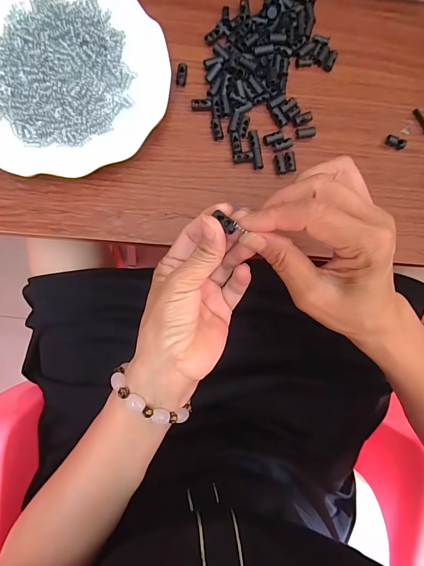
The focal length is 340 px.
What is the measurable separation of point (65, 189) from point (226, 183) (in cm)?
14.7

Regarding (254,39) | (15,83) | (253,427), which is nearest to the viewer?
(15,83)

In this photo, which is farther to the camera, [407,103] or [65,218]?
[407,103]

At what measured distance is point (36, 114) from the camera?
0.978 feet

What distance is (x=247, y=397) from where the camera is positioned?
0.410 metres

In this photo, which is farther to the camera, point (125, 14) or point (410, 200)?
point (410, 200)

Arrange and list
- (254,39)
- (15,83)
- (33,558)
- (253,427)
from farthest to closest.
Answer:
(253,427) > (254,39) > (15,83) > (33,558)

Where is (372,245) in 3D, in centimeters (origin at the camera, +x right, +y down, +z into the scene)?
(9.2, -2.1, 19.8)

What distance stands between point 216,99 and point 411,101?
20.7 centimetres

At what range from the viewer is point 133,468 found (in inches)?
10.39

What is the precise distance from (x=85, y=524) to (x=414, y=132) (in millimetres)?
459

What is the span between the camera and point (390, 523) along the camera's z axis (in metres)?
0.383

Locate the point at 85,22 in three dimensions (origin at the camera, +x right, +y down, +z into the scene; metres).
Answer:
(-0.113, -0.232, 0.308)

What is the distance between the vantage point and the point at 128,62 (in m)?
0.315

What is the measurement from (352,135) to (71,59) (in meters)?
0.274

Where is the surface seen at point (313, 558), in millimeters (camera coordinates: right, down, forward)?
(66, 178, 223)

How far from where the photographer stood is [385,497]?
0.392 meters

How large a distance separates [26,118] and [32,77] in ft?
0.122

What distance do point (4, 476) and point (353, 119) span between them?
0.472 metres

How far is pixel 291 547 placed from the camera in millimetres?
231

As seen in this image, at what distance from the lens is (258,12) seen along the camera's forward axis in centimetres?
33.6

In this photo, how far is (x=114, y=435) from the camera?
0.251m

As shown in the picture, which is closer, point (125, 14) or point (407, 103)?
point (125, 14)
